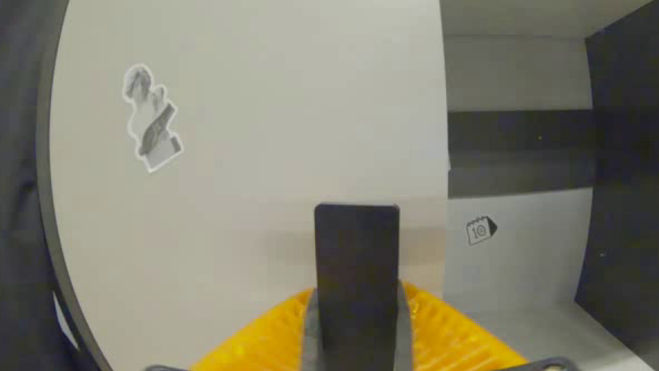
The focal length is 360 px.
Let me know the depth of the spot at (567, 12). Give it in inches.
Depth: 5.4 inches.
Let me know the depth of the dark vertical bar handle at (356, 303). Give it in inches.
Depth: 2.7 inches.
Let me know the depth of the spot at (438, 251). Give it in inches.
Depth: 3.1 inches.
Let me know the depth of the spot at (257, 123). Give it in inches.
Depth: 3.3 inches.
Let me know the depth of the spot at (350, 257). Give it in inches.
Depth: 2.6 inches.
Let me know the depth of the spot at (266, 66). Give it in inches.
Depth: 3.2 inches.
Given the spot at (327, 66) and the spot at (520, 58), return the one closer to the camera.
The nearer one is the spot at (327, 66).
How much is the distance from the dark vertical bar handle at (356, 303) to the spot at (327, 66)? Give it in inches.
That's roughly 2.4 inches.
